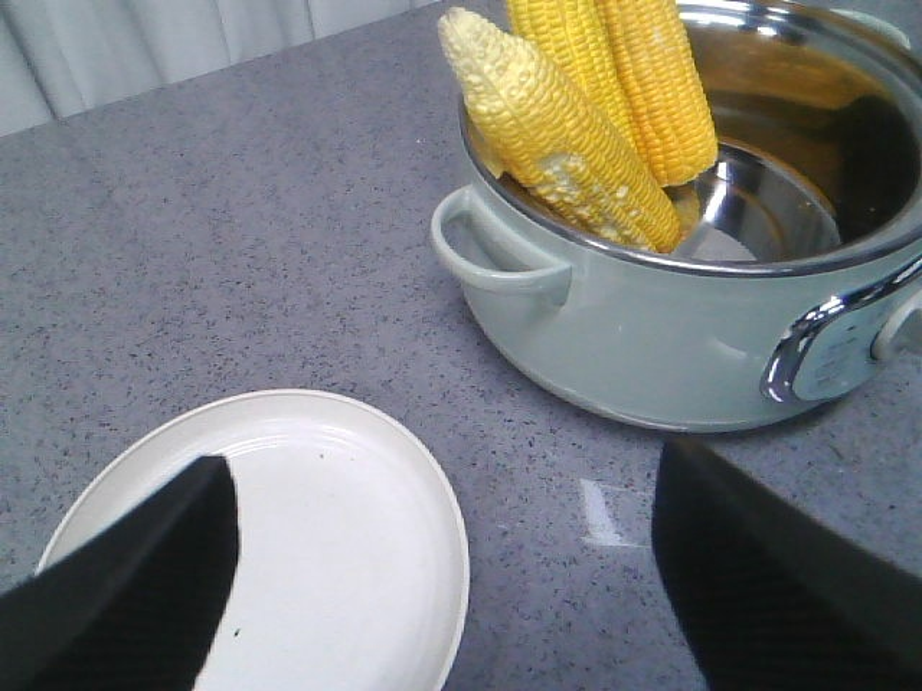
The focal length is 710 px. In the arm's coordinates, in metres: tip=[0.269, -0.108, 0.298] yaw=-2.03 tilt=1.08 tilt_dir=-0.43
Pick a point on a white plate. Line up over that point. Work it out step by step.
White plate: at (350, 589)
Where the gripper would land: below the image
Error right in the image ≈ -0.052 m
Error up in the image ≈ 0.061 m
Image right, in the arm's axes = (cos(yaw), sin(yaw)) = (cos(-2.03), sin(-2.03)) = (-0.443, -0.896)
Image up, in the arm's axes = (-sin(yaw), cos(yaw)) = (0.896, -0.443)
Move = error right × image right + error up × image up = -0.052 × (-0.443, -0.896) + 0.061 × (0.896, -0.443) = (0.078, 0.020) m
New position = tip + move = (0.269, -0.108) + (0.078, 0.020) = (0.347, -0.088) m
Distance to move = √(0.078² + 0.020²) = 0.081 m
Already lined up (within 0.02 m)? 0.081 ≥ 0.02, so no
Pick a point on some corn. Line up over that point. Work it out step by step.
Corn: at (558, 144)
Where the gripper would land: below the image
Error right in the image ≈ 0.047 m
Error up in the image ≈ 0.197 m
Image right, in the arm's axes = (cos(yaw), sin(yaw)) = (cos(-2.03), sin(-2.03)) = (-0.443, -0.896)
Image up, in the arm's axes = (-sin(yaw), cos(yaw)) = (0.896, -0.443)
Move = error right × image right + error up × image up = 0.047 × (-0.443, -0.896) + 0.197 × (0.896, -0.443) = (0.156, -0.129) m
New position = tip + move = (0.269, -0.108) + (0.156, -0.129) = (0.425, -0.237) m
Distance to move = √(0.156² + (-0.129)²) = 0.202 m
Already lined up (within 0.02 m)? 0.202 ≥ 0.02, so no
